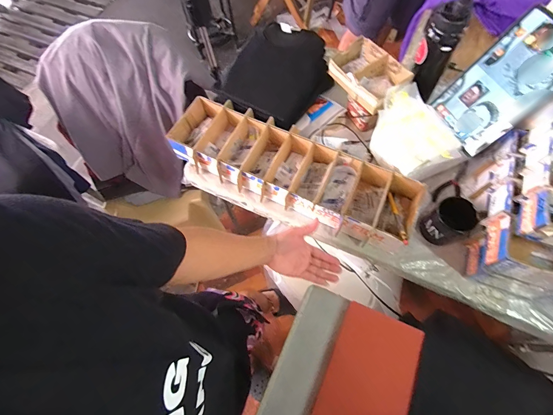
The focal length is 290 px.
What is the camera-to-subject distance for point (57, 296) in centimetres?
33.4

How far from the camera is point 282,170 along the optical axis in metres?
0.743

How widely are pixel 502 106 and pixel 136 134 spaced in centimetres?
105.6

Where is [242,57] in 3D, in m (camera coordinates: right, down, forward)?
(-0.094, -0.409, 0.791)

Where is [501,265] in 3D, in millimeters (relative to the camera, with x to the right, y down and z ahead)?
(405, 105, 521)

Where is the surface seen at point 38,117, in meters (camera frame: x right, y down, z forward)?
(-1.533, -0.579, 1.867)

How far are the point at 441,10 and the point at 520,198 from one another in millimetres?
412

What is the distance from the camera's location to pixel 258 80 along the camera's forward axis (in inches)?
30.83

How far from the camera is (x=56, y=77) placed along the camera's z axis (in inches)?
37.15

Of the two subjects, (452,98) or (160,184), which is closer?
(452,98)

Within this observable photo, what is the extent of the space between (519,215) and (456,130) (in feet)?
0.779

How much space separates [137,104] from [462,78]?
0.943 metres

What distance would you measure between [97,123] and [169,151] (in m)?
0.254

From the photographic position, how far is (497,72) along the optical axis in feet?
1.940

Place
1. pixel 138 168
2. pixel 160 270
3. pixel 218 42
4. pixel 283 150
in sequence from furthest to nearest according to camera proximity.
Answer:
pixel 218 42 > pixel 138 168 > pixel 283 150 > pixel 160 270

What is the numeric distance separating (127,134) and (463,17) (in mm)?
1016

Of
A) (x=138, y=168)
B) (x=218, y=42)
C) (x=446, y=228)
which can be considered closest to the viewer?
(x=446, y=228)

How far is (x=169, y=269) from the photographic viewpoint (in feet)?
1.303

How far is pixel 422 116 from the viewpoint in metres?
0.669

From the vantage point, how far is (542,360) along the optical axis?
92.6 centimetres

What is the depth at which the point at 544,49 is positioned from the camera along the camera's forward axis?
533mm

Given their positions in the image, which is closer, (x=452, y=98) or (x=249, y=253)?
(x=249, y=253)

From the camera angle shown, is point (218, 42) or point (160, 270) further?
point (218, 42)
